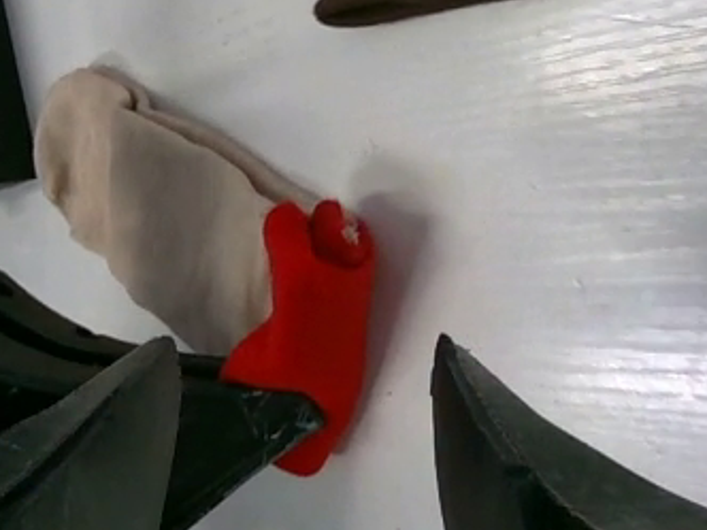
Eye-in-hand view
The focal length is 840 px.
Out of pixel <96, 354> and pixel <616, 356>, the one further from the camera is pixel <96, 354>.
The distance between the camera and pixel <292, 147> comes out to 9.7 inches.
Relative to pixel <24, 509>, pixel <162, 39> is further back by 8.4 inches.
The 3D distance between pixel <620, 362> and pixel <96, 354> comes to 6.2 inches.
The depth at pixel <620, 362> is 6.9 inches.
In the real scene, pixel <292, 147> and pixel <616, 356> are separated by 4.5 inches, point to point.
